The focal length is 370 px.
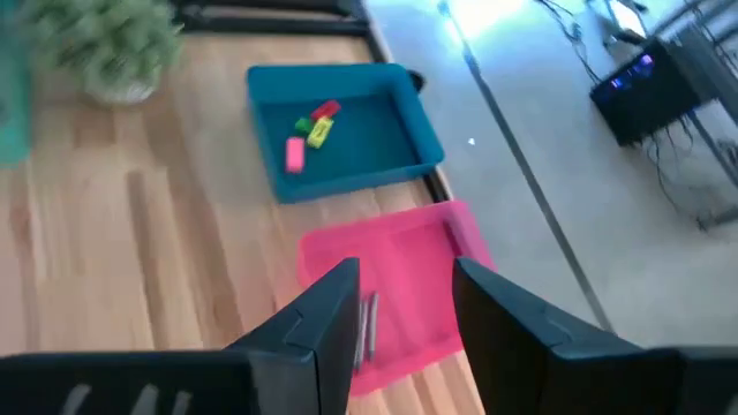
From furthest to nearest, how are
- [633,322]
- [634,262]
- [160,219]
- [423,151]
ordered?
[634,262]
[633,322]
[423,151]
[160,219]

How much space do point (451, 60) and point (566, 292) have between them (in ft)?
4.75

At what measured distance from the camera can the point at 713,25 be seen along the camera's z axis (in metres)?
2.54

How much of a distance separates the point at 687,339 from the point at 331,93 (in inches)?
96.65

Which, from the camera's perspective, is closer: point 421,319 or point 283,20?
point 421,319

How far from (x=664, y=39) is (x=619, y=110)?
462 millimetres

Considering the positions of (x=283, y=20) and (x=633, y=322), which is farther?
(x=633, y=322)

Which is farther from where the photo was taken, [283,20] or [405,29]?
[405,29]

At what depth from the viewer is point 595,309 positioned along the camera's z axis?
6.080ft

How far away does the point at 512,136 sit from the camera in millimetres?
2165

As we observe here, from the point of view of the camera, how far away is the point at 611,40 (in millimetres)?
3113

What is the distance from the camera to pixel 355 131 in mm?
601

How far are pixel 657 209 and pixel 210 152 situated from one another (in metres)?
2.83

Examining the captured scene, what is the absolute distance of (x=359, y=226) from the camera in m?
0.49

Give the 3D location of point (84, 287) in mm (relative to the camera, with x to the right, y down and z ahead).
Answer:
(-301, 82, 382)

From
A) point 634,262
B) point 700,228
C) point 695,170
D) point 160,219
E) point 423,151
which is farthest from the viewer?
point 695,170

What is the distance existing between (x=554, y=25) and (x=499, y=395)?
3.48 m

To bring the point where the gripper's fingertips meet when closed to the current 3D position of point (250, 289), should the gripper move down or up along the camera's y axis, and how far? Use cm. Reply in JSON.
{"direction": "down", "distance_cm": 7.9}

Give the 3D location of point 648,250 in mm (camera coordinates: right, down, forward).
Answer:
(1626, 253, 2213)

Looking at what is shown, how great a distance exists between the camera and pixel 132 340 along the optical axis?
38.0 cm

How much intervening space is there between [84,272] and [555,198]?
2.14 metres

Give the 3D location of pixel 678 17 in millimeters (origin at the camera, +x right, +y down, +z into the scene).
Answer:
(2279, -1437, 2796)

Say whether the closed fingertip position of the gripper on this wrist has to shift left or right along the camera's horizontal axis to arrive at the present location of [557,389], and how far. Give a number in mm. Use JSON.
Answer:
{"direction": "right", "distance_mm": 18}

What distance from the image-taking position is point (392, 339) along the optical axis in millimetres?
486

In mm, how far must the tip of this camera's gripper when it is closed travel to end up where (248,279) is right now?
383

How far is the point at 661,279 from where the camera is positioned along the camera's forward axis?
2149 millimetres

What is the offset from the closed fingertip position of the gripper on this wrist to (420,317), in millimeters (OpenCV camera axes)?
(50, 131, 404)
